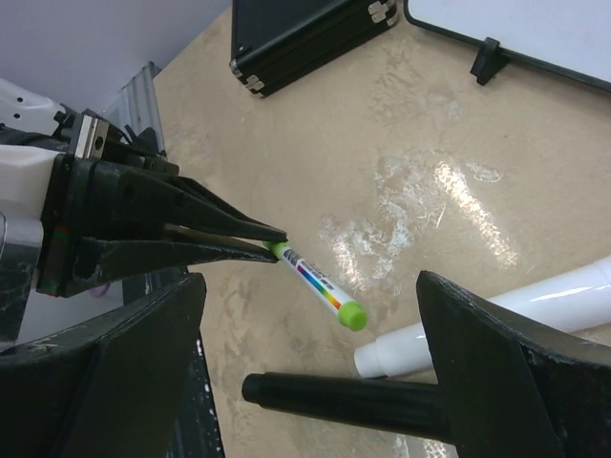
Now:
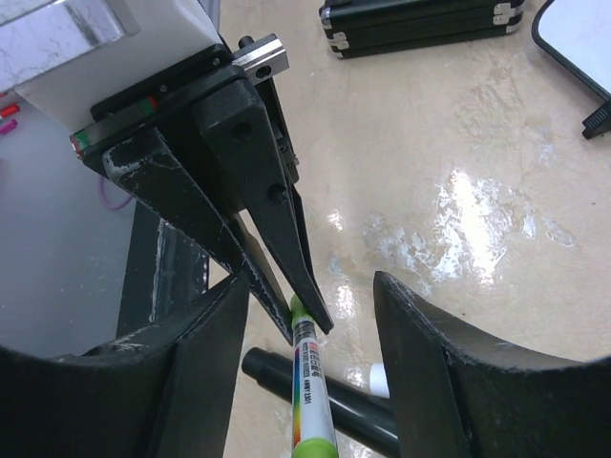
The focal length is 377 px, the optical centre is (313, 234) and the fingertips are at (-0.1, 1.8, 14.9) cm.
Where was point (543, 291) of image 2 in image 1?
[488, 227]
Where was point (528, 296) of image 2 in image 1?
[476, 237]
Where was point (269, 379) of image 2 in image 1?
[269, 397]
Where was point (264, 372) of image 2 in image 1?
[264, 390]
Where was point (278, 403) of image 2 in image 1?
[288, 420]
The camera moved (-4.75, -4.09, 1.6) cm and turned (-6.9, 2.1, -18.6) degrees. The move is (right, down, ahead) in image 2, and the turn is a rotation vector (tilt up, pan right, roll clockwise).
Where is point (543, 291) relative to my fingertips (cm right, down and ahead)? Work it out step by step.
Same point in image 1: (488, 227)
Lens distortion: small
Without the rotation = (488, 227) rotated by (6.9, -2.1, 18.6) degrees = (472, 236)
Parallax in x = 472 − 543 = -71 px
Pixels from centre = 472 − 313 = 159 px
Depth = (focal length × move right − pixels from centre × move ahead) ÷ parallax = (377 × (-4.75) − 159 × 1.6) ÷ (-71) = (-1790.75 − 254.4) ÷ (-71) = -2045.15 ÷ (-71) = 28.8 cm
Right of the camera ≈ 17.9 cm
Down from the camera ≈ 4.4 cm
Offset = (right, down, depth) − fingertips = (17.9, 4.4, 28.8) − (-0.1, 1.8, 14.9) = (18.0, 2.6, 13.9) cm
Would the fingertips close on that exact spot? no
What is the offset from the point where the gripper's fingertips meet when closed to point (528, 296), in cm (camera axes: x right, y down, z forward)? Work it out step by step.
Same point in image 1: (476, 237)
Lens distortion: small
Without the rotation = (476, 237) rotated by (6.9, -2.1, 18.6) degrees = (458, 241)
Parallax in x = 458 − 528 = -70 px
Pixels from centre = 458 − 313 = 145 px
Depth = (focal length × move right − pixels from centre × move ahead) ÷ parallax = (377 × (-4.75) − 145 × 1.6) ÷ (-70) = (-1790.75 − 232) ÷ (-70) = -2022.75 ÷ (-70) = 28.9 cm
Right of the camera ≈ 16.7 cm
Down from the camera ≈ 4.8 cm
Offset = (right, down, depth) − fingertips = (16.7, 4.8, 28.9) − (-0.1, 1.8, 14.9) = (16.8, 3.0, 14.0) cm
Would the fingertips close on that exact spot? no
